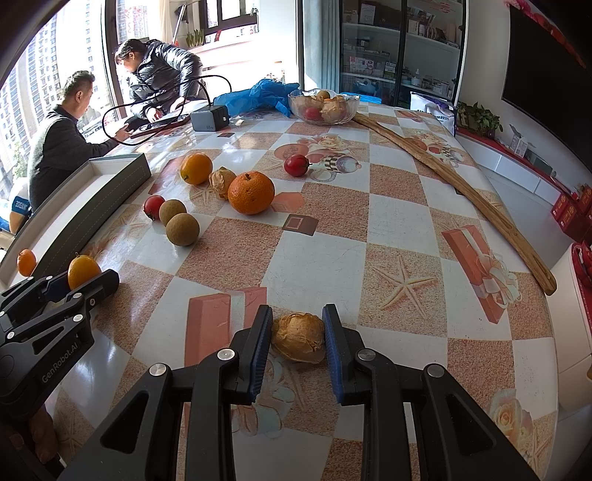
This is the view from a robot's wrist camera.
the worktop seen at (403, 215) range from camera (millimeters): 187
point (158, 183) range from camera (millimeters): 232
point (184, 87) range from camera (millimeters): 907
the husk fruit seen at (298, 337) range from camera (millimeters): 102
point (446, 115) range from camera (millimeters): 1079
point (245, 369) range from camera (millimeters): 70
